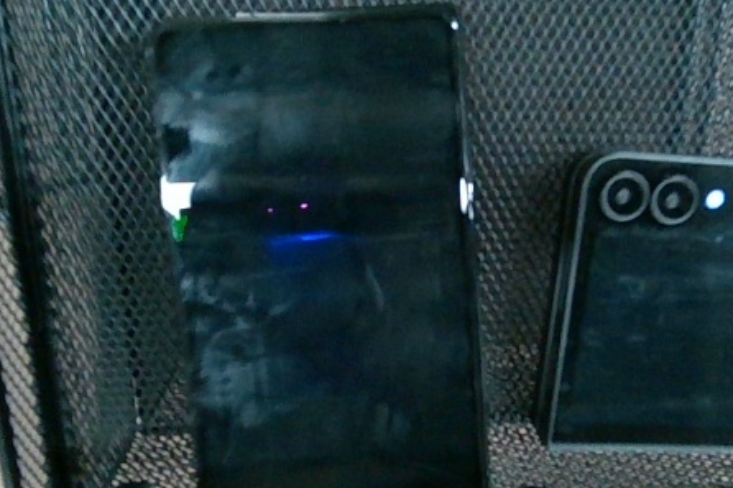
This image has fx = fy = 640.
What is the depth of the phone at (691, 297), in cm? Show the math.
Actual span ≈ 8.2 cm
Edges: (669, 448), (712, 160)
Span in the image = sqrt((712 - 669)^2 + (448 - 160)^2) = 291 px
Depth = focal length * actual span / span in the image = 640 * 8.2 / 291 = 18.0 cm
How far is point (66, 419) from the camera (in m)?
0.177
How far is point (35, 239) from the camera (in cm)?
16.6
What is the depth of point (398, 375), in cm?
17.0
